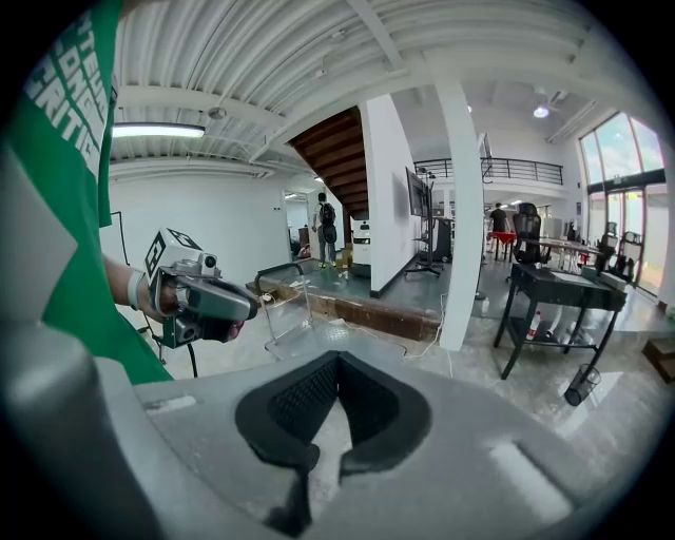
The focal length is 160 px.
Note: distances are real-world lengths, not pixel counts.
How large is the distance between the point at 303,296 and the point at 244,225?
247.2 cm

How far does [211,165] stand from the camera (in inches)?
77.06

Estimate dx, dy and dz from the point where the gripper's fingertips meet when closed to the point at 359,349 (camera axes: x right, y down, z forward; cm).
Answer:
(18.1, 56.5, 111.3)

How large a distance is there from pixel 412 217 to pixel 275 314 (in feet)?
11.022

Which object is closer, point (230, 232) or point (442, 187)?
point (230, 232)

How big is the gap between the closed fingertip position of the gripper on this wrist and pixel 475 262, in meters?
1.404

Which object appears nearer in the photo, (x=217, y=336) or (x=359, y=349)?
(x=217, y=336)

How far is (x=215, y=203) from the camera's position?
2.453 metres

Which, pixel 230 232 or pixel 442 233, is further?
pixel 442 233

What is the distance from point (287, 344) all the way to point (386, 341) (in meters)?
0.980

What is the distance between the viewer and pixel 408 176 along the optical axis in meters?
1.897

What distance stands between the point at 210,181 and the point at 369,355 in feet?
12.192

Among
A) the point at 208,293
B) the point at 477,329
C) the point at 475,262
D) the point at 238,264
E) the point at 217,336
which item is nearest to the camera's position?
the point at 208,293

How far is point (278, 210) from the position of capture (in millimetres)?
3630

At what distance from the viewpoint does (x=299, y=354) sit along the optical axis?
3.946 feet

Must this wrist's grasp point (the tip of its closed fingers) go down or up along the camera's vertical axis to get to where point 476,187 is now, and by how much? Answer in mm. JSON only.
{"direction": "up", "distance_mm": 684}

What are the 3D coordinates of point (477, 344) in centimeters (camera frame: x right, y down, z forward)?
(140.6, 71.5, 122.7)

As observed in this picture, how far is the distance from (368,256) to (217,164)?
303.5 centimetres

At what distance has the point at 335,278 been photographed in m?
2.703

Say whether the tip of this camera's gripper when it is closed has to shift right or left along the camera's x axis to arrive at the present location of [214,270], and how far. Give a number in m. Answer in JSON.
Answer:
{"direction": "left", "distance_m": 0.195}

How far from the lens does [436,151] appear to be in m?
4.611

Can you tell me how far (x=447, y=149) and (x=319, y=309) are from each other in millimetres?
7161

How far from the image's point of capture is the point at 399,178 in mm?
2251

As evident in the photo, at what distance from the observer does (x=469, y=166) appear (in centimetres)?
84.2

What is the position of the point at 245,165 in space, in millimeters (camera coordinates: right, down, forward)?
(-1727, -2029, 2407)

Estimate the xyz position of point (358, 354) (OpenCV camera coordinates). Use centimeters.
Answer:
(15.9, 63.7, 116.5)

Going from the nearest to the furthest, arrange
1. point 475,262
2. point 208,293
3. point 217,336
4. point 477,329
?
point 208,293, point 217,336, point 475,262, point 477,329
